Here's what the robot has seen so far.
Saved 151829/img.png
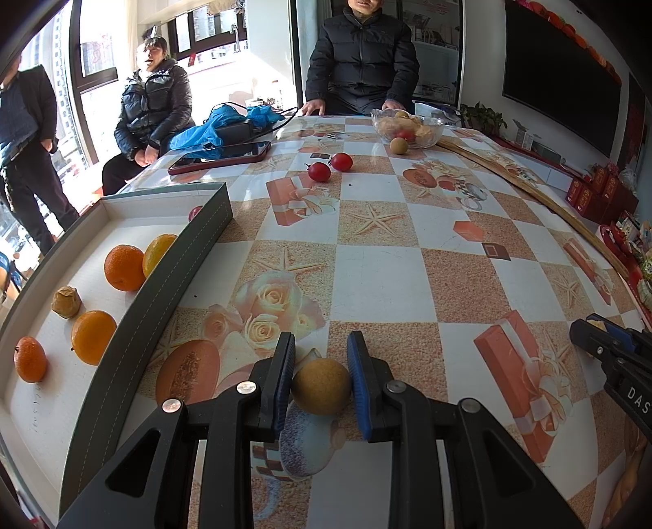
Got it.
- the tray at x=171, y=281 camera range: 13.9 centimetres.
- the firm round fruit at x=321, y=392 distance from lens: 9.5 centimetres.
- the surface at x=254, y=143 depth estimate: 35.4 centimetres.
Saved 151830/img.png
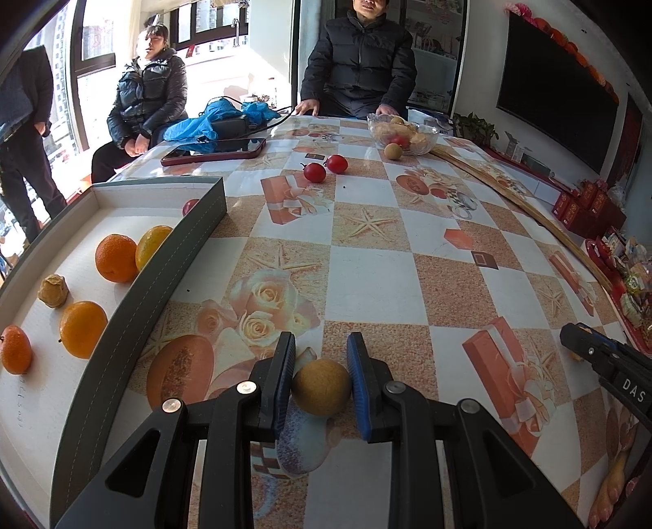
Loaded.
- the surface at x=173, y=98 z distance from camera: 86.6 centimetres.
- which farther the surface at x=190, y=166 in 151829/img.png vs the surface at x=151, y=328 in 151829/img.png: The surface at x=190, y=166 in 151829/img.png.
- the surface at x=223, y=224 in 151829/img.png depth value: 19.9 centimetres.
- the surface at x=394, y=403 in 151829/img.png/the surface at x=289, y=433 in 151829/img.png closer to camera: The surface at x=394, y=403 in 151829/img.png.
